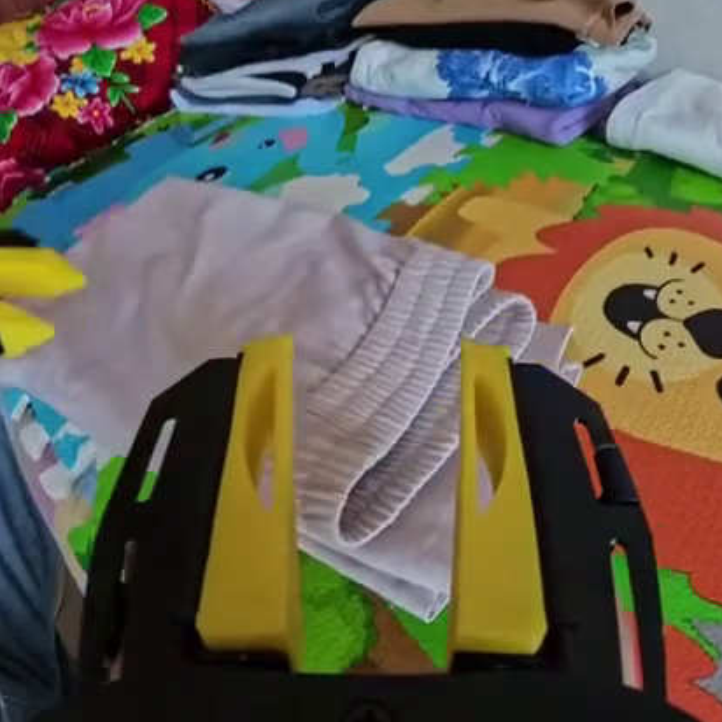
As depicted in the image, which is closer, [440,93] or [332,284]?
[332,284]

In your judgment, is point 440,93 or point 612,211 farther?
point 440,93

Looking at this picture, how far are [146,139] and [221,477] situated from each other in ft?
3.903

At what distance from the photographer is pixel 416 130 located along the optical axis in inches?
31.53

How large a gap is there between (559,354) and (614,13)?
581 mm

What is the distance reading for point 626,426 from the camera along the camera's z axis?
1.166 feet

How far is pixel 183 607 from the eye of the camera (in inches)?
2.48

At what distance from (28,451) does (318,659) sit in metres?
0.411

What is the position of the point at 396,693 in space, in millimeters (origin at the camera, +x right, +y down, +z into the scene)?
(4, 38, 49)

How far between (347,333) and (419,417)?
0.322 feet

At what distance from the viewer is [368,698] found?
4.9 centimetres

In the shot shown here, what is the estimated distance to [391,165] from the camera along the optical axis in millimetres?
723

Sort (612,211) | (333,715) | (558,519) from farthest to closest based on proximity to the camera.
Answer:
(612,211)
(558,519)
(333,715)

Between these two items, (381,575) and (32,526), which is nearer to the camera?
(381,575)

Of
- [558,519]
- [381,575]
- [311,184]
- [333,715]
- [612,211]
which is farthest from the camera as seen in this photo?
[311,184]

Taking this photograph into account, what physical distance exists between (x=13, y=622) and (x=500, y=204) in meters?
0.968

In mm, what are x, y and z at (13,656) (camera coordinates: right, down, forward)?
(-549, 466, 582)

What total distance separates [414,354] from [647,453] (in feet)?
0.649

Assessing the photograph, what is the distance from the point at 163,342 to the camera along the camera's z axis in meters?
0.514

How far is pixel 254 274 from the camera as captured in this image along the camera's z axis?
0.543 meters

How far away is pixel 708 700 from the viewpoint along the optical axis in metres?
0.211

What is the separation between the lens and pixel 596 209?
0.557 metres

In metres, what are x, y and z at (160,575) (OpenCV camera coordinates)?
(-0.030, 0.032, 0.067)
